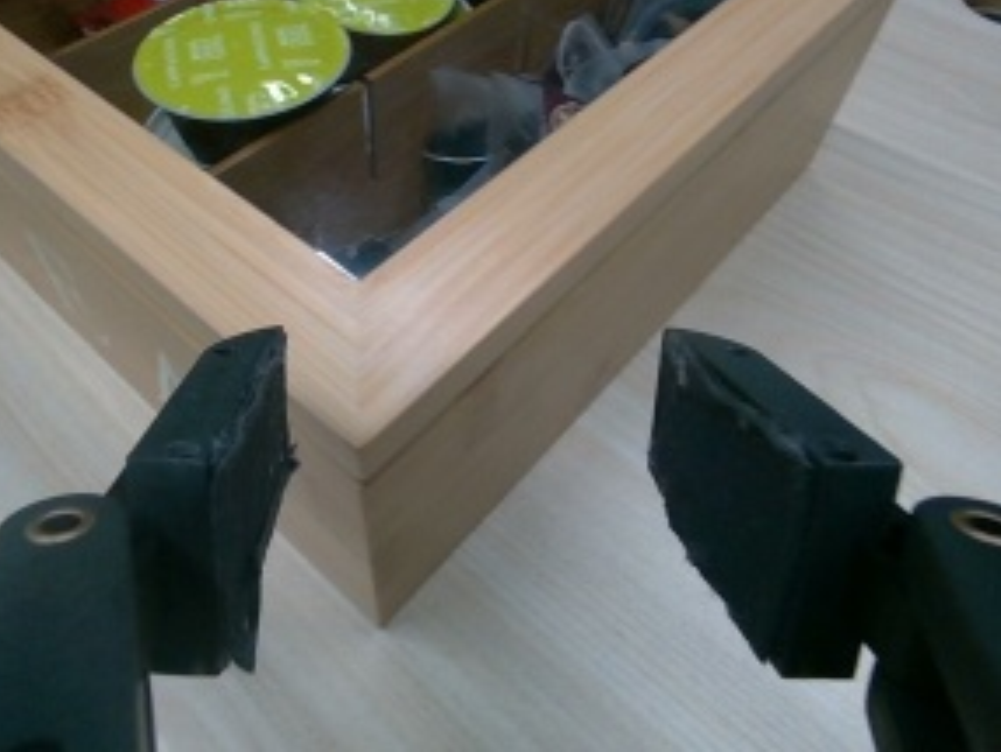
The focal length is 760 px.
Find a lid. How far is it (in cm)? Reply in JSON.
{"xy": [243, 57], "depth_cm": 18.5}
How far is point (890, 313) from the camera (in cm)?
23.8
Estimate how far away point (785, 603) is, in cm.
7.1
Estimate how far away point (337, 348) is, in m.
0.123
